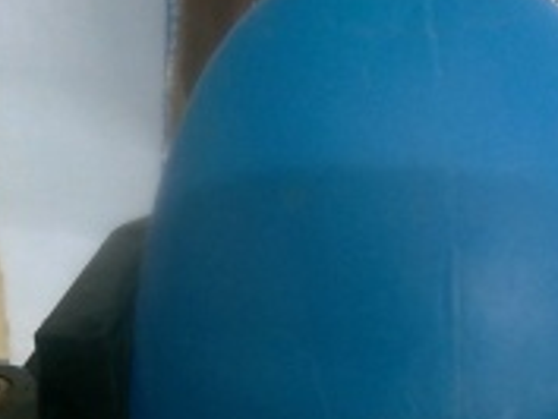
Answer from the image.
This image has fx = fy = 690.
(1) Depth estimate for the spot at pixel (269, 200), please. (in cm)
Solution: 7.0 centimeters
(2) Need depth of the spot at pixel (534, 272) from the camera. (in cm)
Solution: 6.6 centimeters
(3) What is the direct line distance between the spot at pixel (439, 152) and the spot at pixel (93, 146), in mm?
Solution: 347 millimeters
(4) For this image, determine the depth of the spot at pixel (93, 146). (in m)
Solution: 0.393 meters
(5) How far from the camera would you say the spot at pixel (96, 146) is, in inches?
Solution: 15.5 inches
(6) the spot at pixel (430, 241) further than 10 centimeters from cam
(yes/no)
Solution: no
